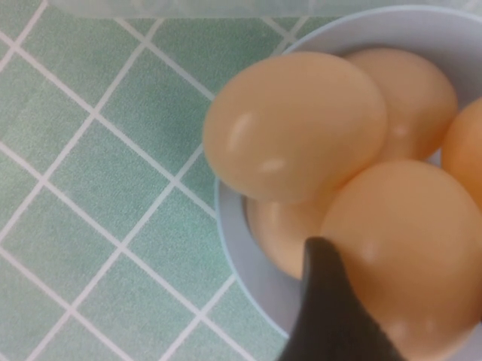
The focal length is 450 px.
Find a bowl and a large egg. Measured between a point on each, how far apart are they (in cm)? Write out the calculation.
Bowl: at (444, 35), depth ≈ 15.0 cm
Large egg: at (297, 123), depth ≈ 12.3 cm
Gap across the image ≈ 6.1 cm
Depth gap = 15.0 - 12.3 = 2.7 cm
Total distance = √(gap across the image² + depth gap²) = √(6.1² + 2.7²) = 6.7 cm
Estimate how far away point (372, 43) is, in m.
0.157
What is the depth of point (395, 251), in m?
0.107
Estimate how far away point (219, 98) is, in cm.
13.5
